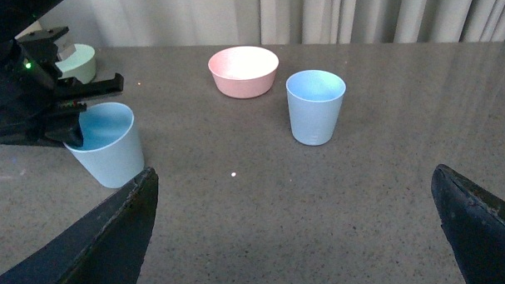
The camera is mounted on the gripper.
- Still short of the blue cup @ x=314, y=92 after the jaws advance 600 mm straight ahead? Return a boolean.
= false
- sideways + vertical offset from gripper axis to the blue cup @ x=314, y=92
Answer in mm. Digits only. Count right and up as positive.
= (60, -157)
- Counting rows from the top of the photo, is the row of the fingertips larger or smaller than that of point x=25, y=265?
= smaller
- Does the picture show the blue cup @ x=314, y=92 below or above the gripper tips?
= above
